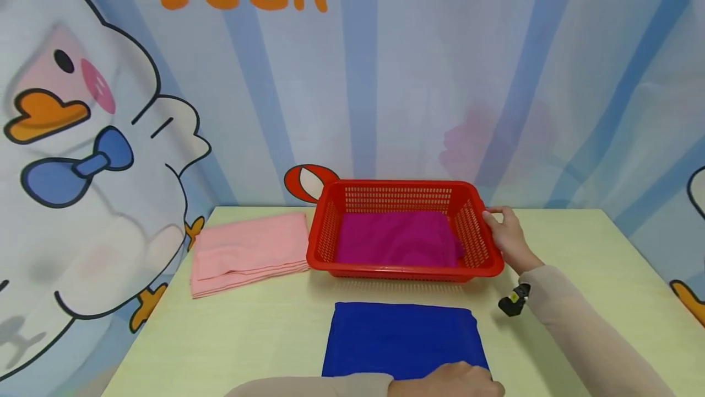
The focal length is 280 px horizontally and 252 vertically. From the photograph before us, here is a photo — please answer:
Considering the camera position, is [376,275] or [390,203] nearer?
[376,275]

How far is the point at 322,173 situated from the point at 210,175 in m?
0.28

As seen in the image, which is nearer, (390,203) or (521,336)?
(521,336)

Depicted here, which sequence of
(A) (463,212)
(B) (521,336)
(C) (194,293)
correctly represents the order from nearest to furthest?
1. (B) (521,336)
2. (C) (194,293)
3. (A) (463,212)

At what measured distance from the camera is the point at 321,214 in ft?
1.96

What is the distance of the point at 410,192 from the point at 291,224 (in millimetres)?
304

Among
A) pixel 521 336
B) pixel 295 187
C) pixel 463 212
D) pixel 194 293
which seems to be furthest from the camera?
pixel 295 187

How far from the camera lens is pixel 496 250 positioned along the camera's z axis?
511mm

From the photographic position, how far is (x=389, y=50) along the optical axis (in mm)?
467

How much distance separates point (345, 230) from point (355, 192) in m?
0.11

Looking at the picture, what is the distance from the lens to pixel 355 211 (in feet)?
2.29

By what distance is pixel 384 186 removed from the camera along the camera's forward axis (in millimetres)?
682

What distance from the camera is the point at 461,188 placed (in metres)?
0.65

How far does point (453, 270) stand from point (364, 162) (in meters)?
0.31

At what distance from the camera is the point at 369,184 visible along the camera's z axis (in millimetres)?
684

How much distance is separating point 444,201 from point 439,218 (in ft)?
0.21

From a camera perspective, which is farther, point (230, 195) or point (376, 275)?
point (230, 195)

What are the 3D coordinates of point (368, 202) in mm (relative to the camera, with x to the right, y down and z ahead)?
(38, 10, 705)

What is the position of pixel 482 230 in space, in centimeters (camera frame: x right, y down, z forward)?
(25.5, 6.8, 56.2)

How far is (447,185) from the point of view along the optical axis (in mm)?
656

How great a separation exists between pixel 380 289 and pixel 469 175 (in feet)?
1.15

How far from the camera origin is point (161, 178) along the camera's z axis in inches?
22.29

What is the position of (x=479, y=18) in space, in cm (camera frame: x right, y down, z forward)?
(18.7, -29.5, 42.4)
